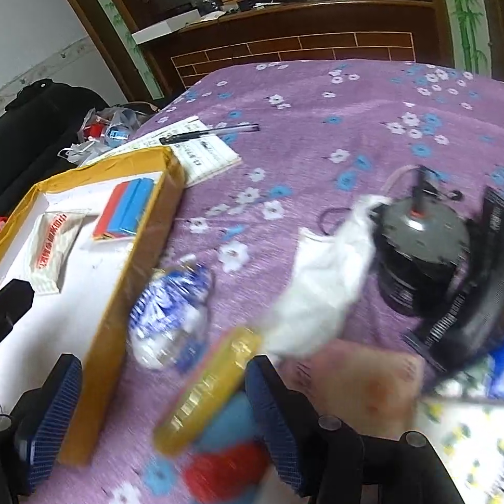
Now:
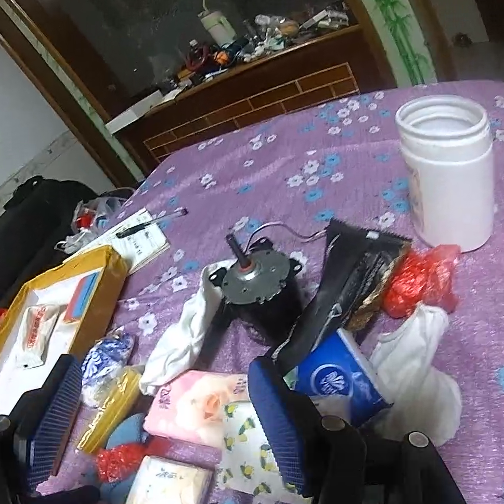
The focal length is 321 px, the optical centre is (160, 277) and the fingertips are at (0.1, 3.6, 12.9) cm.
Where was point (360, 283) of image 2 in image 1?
out of view
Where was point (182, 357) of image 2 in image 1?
[332, 318]
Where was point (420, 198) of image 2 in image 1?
out of view
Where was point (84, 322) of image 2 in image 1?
[138, 240]
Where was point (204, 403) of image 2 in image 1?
[364, 391]
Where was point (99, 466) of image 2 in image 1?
[187, 471]
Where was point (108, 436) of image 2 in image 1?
[207, 427]
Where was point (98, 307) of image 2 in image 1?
[154, 222]
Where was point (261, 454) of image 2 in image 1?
[470, 470]
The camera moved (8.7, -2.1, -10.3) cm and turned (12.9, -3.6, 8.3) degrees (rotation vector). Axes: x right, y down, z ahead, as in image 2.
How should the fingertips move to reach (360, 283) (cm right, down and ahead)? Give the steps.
Match in image 1: out of view, so can't triangulate
Estimated depth ≈ 18.3 cm
Right of the camera ≈ 13.2 cm
Down from the camera ≈ 0.4 cm
Offset = (right, down, depth) - fingertips = (13.2, 0.4, 18.3) - (0.1, 3.6, 12.9) = (13.1, -3.2, 5.4) cm
Between the fingers? no
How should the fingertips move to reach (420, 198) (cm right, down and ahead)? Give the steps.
Match in image 1: out of view, so can't triangulate
Estimated depth ≈ 18.4 cm
Right of the camera ≈ 20.3 cm
Down from the camera ≈ -6.2 cm
Offset = (right, down, depth) - fingertips = (20.3, -6.2, 18.4) - (0.1, 3.6, 12.9) = (20.2, -9.8, 5.5) cm
Between the fingers? no
